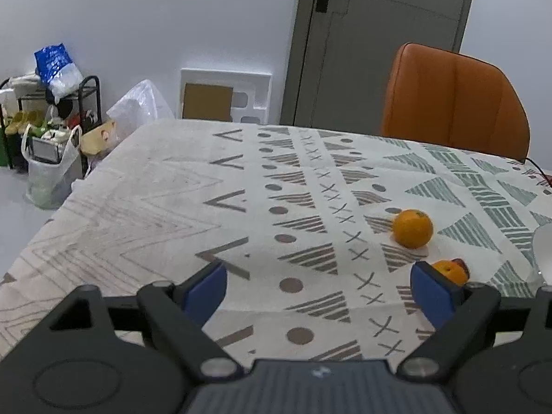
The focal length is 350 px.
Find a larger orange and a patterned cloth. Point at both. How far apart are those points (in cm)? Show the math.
Larger orange: pixel (412, 225), depth ≈ 31.2 cm
Patterned cloth: pixel (296, 208), depth ≈ 34.1 cm
Difference across the image ≈ 11.0 cm
Depth difference = 34.1 - 31.2 = 2.9 cm
Straight-line distance = √(difference across the image² + depth difference²) = √(11.0² + 2.9²) = 11.4 cm
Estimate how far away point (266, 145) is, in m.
0.460
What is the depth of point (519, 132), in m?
0.827
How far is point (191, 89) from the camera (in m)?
1.550
